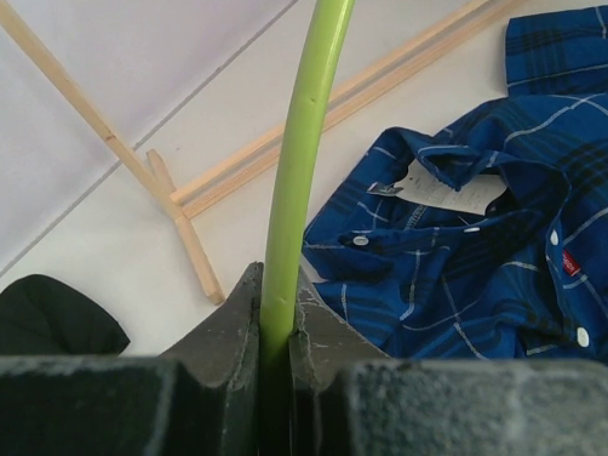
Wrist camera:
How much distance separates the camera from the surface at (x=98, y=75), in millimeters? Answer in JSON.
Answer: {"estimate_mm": 641}
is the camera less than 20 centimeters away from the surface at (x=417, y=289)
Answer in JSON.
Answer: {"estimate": false}
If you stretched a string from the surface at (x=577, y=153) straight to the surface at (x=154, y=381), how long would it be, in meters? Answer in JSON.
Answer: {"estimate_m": 0.406}
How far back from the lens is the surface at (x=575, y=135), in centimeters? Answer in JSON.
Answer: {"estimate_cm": 38.4}
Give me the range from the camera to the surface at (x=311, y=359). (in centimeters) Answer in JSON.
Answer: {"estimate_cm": 7.7}
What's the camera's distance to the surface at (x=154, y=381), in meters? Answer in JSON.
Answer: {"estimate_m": 0.039}
